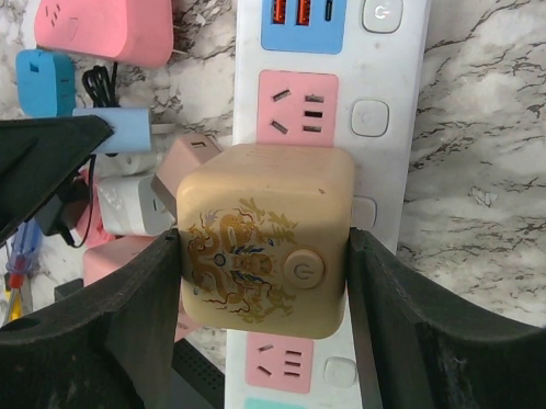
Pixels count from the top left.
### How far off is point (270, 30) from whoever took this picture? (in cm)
~17.0 cm

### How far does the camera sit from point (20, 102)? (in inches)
~15.0 in

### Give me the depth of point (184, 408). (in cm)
~31.7 cm

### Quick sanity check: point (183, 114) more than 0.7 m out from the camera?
Nope

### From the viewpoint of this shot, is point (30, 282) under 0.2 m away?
Nope

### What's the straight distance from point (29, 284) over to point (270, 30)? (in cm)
~44.8 cm

